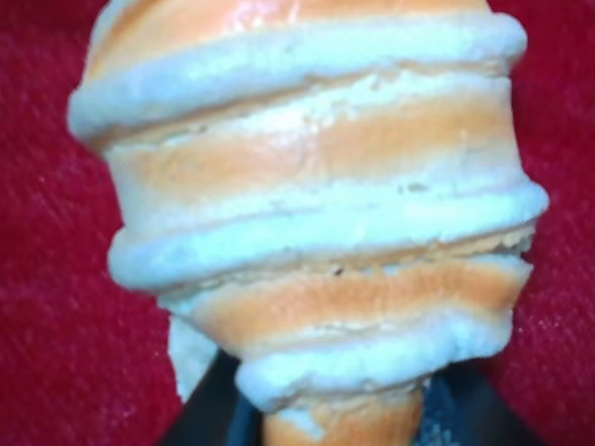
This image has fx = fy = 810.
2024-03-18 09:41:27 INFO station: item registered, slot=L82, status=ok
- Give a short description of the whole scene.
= A ridged, bread-like item with golden-brown and pale cream bands fills most of the view. It lies on a deep red, soft-looking surface, and dark shapes show at the bottom edge on either side of its narrow end.
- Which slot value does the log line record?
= L82
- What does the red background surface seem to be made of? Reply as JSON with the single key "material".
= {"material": "fabric"}
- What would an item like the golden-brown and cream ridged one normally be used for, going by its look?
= Eating, as baked food
- Relative to the camera, is the loaf at 311,174 farther off than the spot at pixel 588,101? Reply YES or NO.
= NO
